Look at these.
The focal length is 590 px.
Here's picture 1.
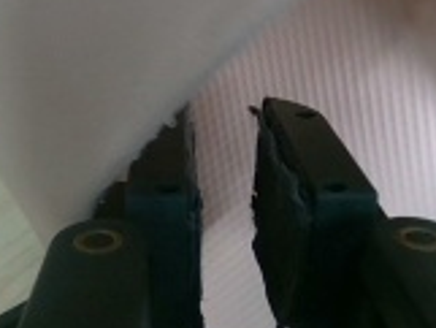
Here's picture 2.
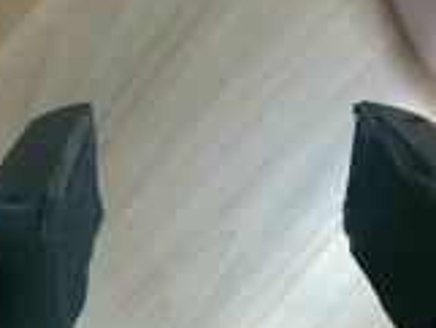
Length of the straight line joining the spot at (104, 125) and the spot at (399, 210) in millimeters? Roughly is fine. 222
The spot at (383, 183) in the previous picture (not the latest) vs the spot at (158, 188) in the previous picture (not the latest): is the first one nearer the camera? Nope
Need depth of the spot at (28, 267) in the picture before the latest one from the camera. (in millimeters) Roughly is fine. 154
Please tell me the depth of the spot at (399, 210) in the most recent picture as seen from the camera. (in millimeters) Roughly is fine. 93
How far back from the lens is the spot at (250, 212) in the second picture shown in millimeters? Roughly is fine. 304
